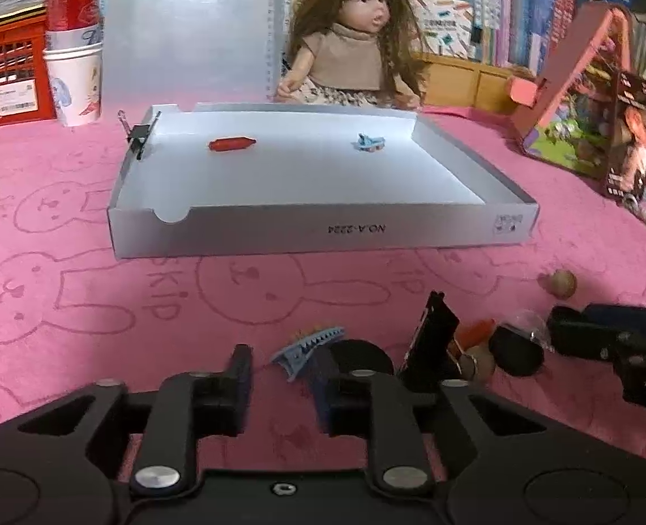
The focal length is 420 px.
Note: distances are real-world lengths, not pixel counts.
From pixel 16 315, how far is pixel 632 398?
11.97 inches

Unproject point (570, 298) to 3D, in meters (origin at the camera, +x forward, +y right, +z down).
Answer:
(0.266, 0.179, 0.027)

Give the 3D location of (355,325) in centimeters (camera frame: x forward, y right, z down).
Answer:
(21.8, 1.7, 3.3)

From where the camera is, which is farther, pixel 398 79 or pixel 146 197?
pixel 398 79

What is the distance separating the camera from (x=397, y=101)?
0.490m

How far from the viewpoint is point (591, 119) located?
471 millimetres

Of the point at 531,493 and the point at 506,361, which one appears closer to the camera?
the point at 531,493

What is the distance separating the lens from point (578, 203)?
1.367ft

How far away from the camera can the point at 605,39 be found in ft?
1.318

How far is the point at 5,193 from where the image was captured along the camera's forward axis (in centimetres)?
27.8

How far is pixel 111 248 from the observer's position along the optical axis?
24.1cm

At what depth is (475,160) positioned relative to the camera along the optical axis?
0.373 metres

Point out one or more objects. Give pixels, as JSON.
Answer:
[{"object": "blue hair clip", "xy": [307, 345]}]

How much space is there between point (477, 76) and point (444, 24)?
0.103 m

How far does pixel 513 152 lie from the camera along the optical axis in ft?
1.712

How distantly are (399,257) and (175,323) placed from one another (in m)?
0.146

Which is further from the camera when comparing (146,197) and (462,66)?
(462,66)

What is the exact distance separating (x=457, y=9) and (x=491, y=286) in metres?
0.514
